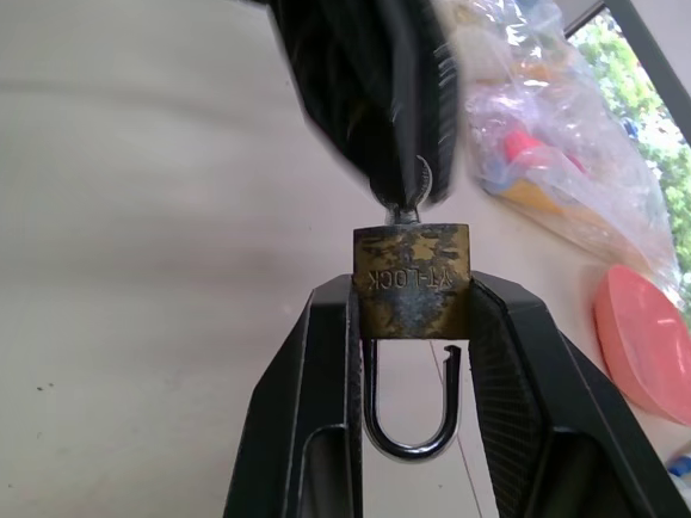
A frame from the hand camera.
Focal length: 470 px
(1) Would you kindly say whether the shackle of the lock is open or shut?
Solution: Open
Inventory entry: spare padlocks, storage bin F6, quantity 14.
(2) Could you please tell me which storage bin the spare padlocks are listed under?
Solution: Bin F6
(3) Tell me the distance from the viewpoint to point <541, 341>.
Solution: 6.8 cm or so.
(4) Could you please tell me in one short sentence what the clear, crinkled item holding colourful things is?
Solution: It is a clear plastic bag.
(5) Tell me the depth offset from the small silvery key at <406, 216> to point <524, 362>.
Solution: Just about -4.0 cm.
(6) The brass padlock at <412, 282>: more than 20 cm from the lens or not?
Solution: No
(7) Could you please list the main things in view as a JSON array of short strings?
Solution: ["padlock", "black gripper jaws", "clear plastic bag", "pink bowl-like container", "pale table surface", "window"]
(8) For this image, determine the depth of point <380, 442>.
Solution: Estimated at 11.5 cm.
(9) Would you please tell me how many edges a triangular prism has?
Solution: Nine edges
